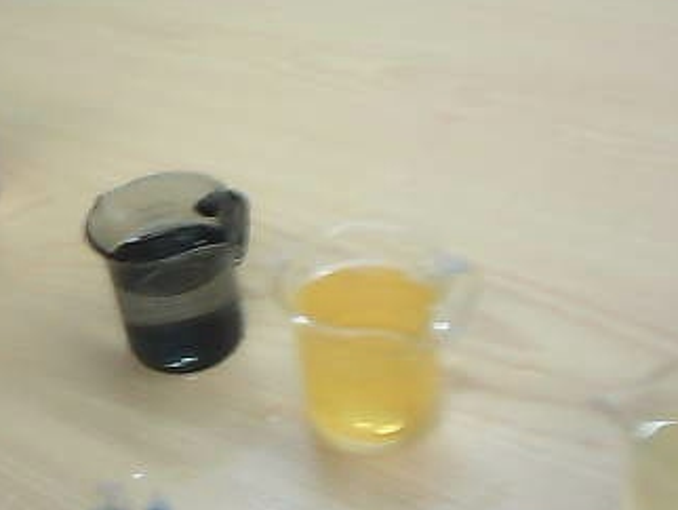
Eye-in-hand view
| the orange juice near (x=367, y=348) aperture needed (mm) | 45 |
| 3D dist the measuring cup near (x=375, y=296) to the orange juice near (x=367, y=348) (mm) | 33 |
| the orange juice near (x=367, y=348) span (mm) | 64 |
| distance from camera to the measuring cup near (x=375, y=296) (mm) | 341 |
